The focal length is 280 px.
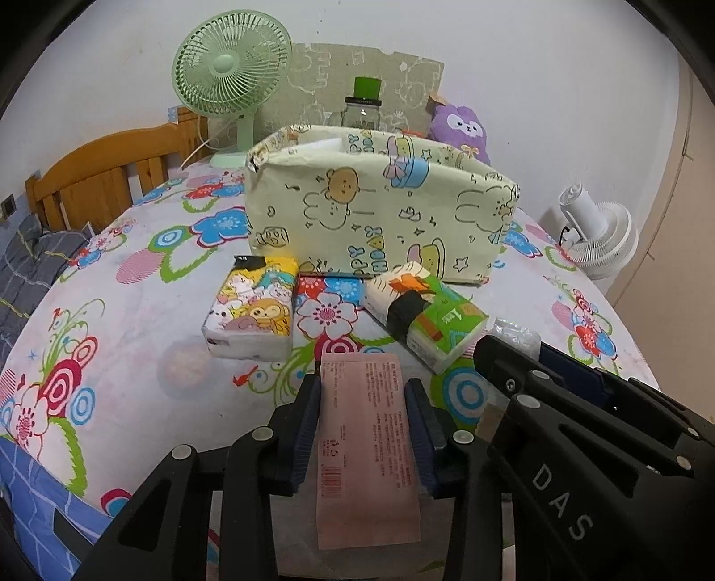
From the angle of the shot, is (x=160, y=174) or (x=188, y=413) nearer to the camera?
(x=188, y=413)

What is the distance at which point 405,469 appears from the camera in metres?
0.091

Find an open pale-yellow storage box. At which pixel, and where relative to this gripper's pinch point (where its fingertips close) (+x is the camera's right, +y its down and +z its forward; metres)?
(380,210), offset (0.013, -0.101, 0.040)

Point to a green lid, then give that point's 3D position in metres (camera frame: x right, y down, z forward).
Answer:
(367,88), at (0.014, -0.421, 0.390)

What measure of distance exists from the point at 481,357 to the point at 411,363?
0.175ft

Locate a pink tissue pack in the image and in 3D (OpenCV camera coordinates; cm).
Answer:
(369, 447), at (0.3, 5.2, 9.7)

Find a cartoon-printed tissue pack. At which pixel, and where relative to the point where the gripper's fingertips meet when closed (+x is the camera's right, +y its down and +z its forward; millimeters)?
[253, 311], offset (-60, -35, 15)

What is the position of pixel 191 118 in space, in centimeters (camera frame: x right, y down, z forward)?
(-39.8, -45.7, 43.5)

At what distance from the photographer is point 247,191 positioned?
6.04 inches

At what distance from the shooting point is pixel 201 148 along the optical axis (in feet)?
1.637

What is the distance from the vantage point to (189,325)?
162mm

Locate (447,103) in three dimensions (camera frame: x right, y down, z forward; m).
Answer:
(0.207, -0.494, 0.490)

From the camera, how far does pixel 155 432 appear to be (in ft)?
0.350

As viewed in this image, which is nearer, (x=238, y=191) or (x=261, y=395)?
(x=261, y=395)

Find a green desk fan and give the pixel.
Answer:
(233, 76)

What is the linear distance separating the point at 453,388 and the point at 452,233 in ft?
0.359

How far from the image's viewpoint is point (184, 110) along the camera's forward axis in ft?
1.370

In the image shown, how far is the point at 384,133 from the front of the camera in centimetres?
25.7

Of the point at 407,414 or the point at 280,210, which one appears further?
the point at 280,210

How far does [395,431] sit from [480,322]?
9.8 centimetres

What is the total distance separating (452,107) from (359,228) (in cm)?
56.7

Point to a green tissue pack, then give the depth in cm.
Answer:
[429, 313], 16.1 cm

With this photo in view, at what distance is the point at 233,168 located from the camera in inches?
16.86
